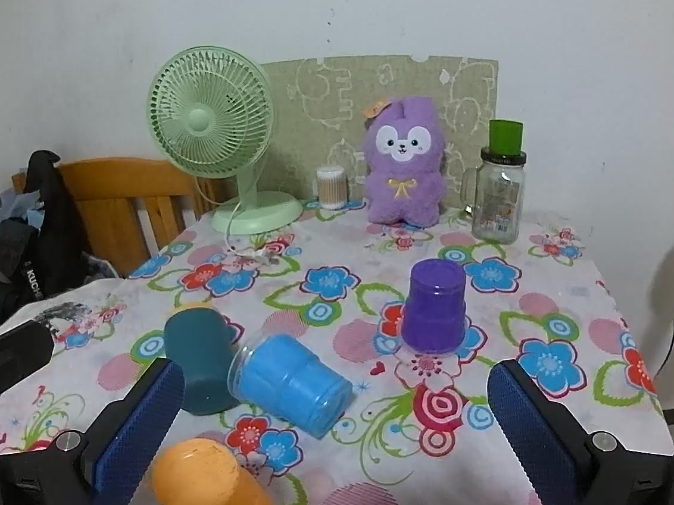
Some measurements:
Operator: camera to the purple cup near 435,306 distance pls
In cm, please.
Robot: 32.1 centimeters
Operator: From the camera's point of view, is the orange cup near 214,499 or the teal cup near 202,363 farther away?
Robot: the teal cup
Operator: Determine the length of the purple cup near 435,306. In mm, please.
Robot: 94 millimeters
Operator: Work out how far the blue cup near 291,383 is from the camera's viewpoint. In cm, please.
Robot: 25.9 centimeters
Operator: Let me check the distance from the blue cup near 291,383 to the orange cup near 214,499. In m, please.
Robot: 0.115 meters
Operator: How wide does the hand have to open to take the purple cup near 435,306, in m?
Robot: 0.058 meters
